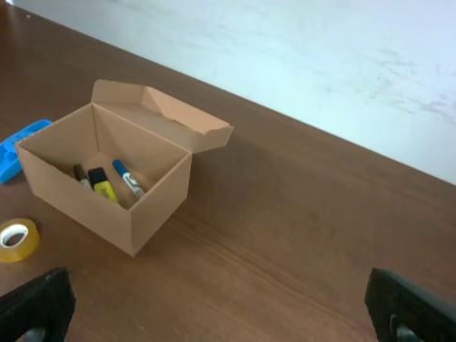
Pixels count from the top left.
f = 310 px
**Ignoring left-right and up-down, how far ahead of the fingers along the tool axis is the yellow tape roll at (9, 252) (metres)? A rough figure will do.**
Roughly 0.23 metres.

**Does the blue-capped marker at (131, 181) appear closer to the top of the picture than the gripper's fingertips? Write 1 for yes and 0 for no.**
1.

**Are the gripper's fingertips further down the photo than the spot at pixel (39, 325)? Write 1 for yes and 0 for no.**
0.

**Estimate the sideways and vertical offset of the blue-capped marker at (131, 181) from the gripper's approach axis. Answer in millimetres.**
You'd move 149 millimetres to the left and 153 millimetres down.

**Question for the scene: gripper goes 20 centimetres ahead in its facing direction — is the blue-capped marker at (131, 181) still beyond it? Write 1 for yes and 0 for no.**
1

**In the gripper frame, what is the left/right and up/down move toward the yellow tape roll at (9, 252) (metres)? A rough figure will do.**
Aligning the claw with the yellow tape roll at (9, 252) in the gripper's own frame takes 0.27 metres to the left and 0.18 metres down.

